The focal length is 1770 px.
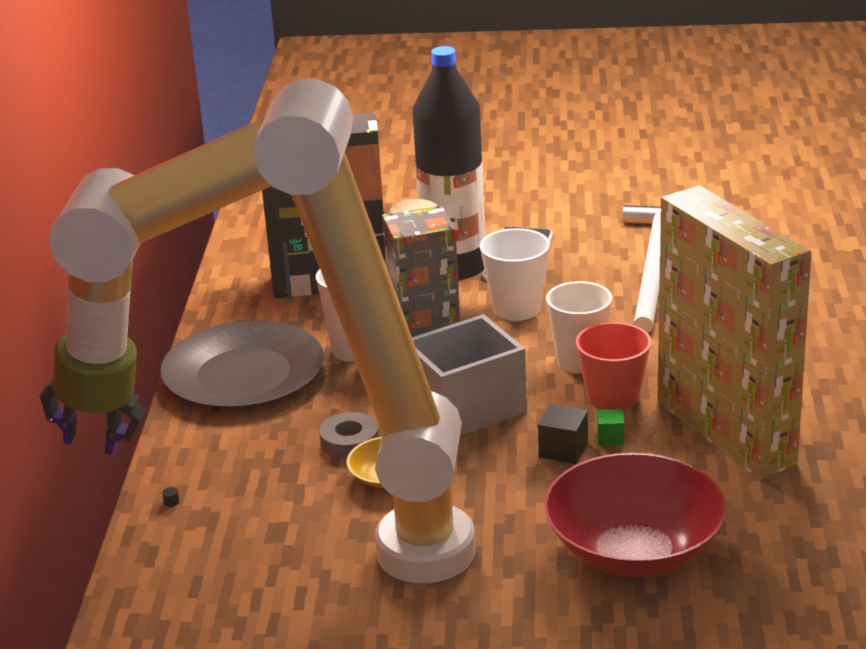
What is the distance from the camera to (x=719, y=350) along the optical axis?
1.949 m

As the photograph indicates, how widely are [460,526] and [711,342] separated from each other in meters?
0.355

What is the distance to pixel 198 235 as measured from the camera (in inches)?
128.29

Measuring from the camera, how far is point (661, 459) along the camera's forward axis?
1.900 metres

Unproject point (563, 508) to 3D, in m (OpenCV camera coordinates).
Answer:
(0.137, 0.195, 1.870)

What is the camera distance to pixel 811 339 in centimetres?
220.4

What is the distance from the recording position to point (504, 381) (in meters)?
2.057

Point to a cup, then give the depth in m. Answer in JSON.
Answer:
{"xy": [613, 363], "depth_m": 2.040}

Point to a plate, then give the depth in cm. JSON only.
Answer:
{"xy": [242, 363], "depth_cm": 221.6}

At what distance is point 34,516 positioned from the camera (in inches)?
87.62

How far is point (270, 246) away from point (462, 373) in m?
0.422

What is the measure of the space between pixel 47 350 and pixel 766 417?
0.943 m

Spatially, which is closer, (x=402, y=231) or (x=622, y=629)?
(x=622, y=629)

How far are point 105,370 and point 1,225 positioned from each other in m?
0.449

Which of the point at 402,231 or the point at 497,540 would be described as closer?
the point at 497,540

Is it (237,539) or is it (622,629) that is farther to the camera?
(237,539)

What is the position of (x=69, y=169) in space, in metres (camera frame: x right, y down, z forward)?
(-0.494, -0.211, 2.411)

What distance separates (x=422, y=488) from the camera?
177.2 centimetres

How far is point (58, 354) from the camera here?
1753 millimetres
